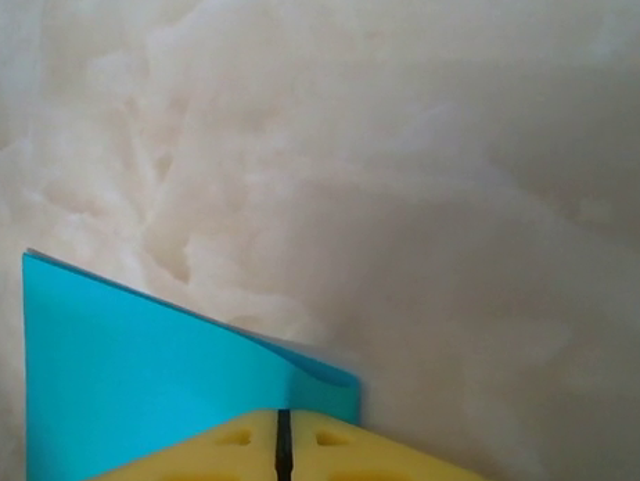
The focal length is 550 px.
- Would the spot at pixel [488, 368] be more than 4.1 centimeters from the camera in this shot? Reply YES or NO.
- YES.
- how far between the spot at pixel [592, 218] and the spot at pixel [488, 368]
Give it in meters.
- ~0.024 meters.
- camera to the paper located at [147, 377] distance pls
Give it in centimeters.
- ~11.5 centimeters.
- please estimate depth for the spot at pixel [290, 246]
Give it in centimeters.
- ~9.2 centimeters.
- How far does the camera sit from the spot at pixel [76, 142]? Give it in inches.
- ~4.7 inches.
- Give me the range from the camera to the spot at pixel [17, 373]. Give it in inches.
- ~5.7 inches.
